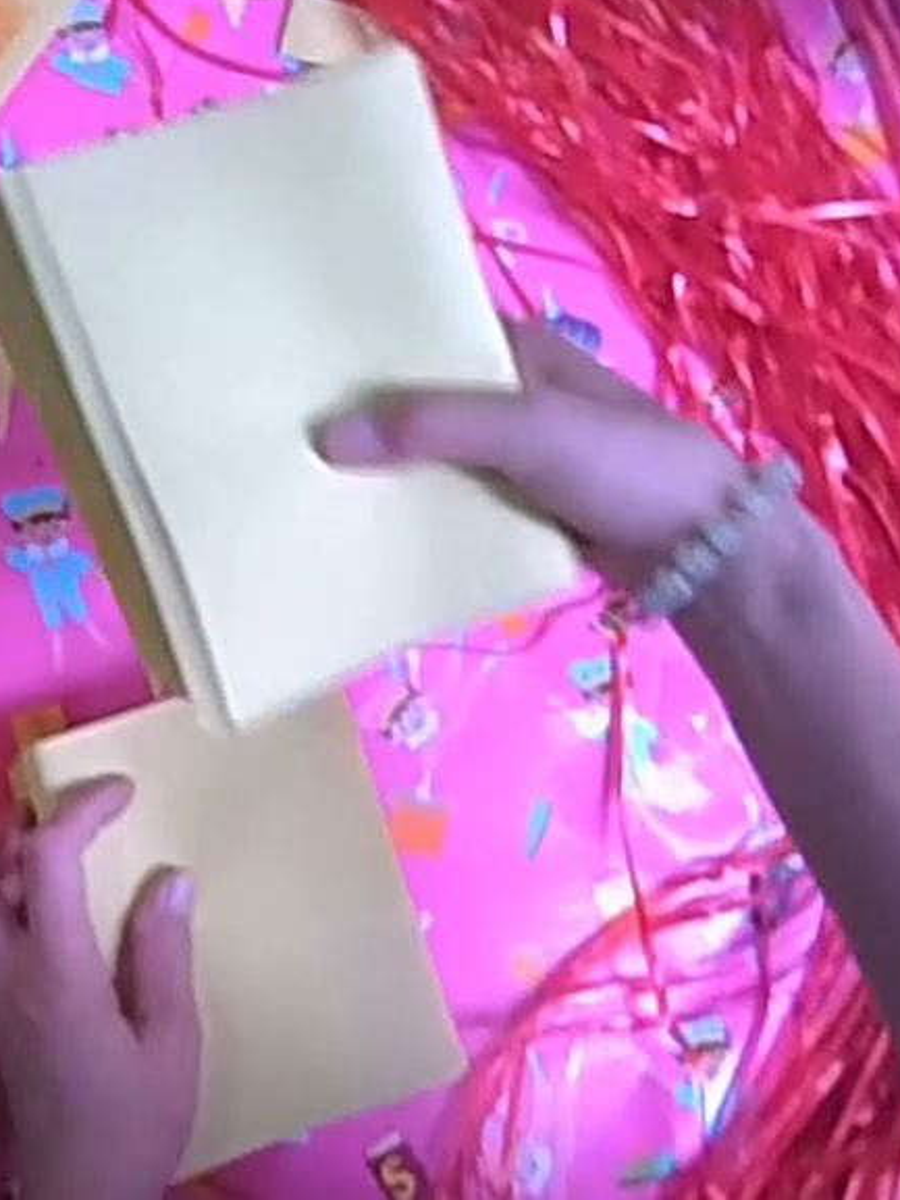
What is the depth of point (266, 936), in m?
0.51
